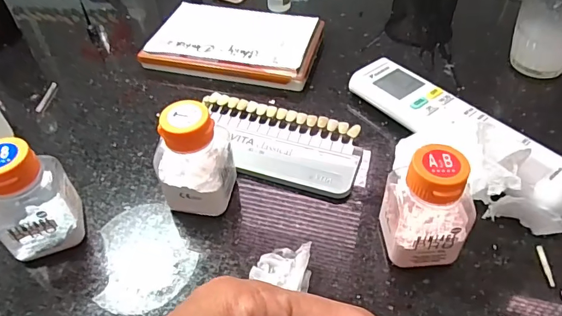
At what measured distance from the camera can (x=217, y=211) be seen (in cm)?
28.0

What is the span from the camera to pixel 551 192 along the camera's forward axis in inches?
10.55

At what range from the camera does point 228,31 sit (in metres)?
0.402

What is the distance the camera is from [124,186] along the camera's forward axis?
308 millimetres

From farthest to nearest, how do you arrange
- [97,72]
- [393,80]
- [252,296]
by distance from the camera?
1. [97,72]
2. [393,80]
3. [252,296]

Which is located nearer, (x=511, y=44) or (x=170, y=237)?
(x=170, y=237)

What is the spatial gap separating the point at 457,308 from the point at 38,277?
0.805ft

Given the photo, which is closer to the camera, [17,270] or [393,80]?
[17,270]

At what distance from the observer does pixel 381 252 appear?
0.878 ft

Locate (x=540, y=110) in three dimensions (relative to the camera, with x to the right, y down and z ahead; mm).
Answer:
(213, -39, 352)

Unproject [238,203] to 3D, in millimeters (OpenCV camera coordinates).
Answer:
(-29, 31, 296)

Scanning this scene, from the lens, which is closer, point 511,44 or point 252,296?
point 252,296

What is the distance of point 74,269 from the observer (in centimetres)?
26.7

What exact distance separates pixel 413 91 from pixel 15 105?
32.9 cm

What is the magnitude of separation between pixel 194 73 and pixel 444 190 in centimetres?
25.5

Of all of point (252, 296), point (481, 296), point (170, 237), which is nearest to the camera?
point (252, 296)

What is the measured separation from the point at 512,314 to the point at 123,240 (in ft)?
0.764

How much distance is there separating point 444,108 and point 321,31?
15.2cm

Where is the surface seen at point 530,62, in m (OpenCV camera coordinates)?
(0.217, -0.083, 0.373)

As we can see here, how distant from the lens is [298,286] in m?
0.251

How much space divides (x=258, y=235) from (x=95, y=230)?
0.106m

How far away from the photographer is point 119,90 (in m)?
0.381

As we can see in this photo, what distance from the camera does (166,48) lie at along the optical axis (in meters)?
0.394
